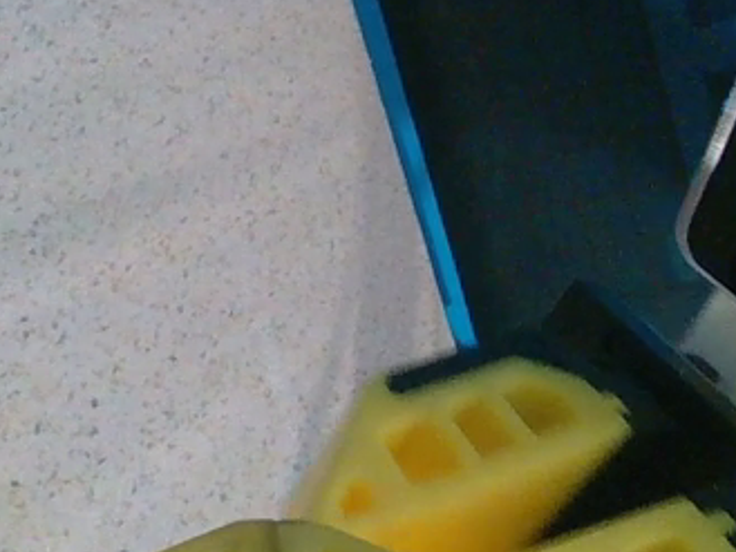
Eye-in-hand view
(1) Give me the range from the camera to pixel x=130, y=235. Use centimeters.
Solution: 35.7cm.
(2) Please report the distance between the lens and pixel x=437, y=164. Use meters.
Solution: 0.675m.
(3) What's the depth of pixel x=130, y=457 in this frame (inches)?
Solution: 13.2in.
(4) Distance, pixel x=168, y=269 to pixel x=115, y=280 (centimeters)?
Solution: 3.5cm.
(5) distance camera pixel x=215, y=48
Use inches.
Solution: 17.2in.
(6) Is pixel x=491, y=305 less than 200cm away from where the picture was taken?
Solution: Yes.
